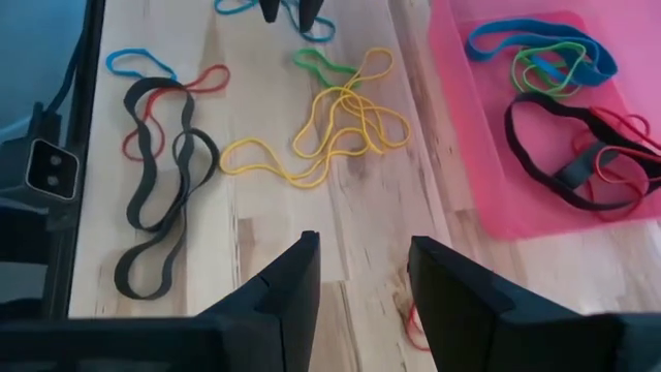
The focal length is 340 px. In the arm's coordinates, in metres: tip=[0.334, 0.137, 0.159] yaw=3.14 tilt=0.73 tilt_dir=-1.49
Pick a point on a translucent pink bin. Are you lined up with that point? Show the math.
Translucent pink bin: pixel (524, 212)
Going straight down, the gripper lands at: (367, 287)
Error right in the picture ≈ 0.134 m
Error up in the picture ≈ 0.060 m
Picture right, in the arm's axes = (cos(yaw), sin(yaw)) = (cos(3.14), sin(3.14)) = (-1.000, 0.002)
Picture up, in the arm's axes = (-sin(yaw), cos(yaw)) = (-0.002, -1.000)
Move = error right * picture right + error up * picture up = 0.134 * (-1.000, 0.002) + 0.060 * (-0.002, -1.000) = (-0.134, -0.060) m
Target = tip + move = (0.334, 0.137) + (-0.134, -0.060) = (0.200, 0.077) m
Length of the move = sqrt((-0.134)^2 + (-0.060)^2) = 0.147 m
Lined up (within 0.02 m)? 0.147 >= 0.02, so no
